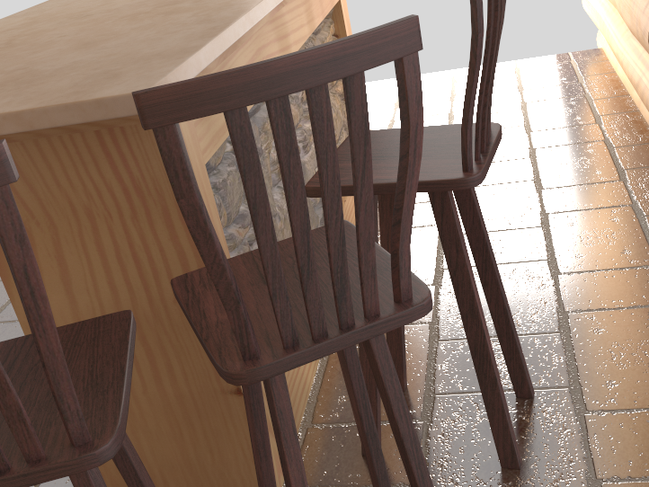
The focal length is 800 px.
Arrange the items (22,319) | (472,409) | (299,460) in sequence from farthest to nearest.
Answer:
(472,409) > (22,319) > (299,460)

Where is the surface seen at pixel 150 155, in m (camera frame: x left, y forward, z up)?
(0.38, 1.75, 0.19)

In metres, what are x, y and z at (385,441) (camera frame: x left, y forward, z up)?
(-0.18, 2.33, -0.58)

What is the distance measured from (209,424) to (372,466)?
18.2 inches

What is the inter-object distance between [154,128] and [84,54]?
0.87 metres

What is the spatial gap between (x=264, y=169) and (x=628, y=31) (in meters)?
2.75

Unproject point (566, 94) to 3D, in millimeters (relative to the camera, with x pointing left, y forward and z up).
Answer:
(-1489, 4901, 914)

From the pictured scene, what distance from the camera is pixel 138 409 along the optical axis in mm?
2091

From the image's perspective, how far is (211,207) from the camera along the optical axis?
193 centimetres

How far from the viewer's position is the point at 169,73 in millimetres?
1405

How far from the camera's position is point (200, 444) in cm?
211

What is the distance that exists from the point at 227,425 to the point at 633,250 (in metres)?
1.79

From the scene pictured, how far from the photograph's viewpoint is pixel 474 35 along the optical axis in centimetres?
162

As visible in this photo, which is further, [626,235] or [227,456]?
[626,235]

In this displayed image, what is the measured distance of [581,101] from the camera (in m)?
4.73

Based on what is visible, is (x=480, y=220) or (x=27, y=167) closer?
(x=27, y=167)

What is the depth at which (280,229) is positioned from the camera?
262 cm

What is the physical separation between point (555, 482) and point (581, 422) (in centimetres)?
25

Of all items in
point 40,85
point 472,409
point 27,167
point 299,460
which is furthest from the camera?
point 472,409

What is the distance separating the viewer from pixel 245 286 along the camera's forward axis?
1501 millimetres

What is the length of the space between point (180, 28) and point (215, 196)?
1.49ft

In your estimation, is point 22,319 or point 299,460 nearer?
point 299,460

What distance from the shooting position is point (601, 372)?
2425mm
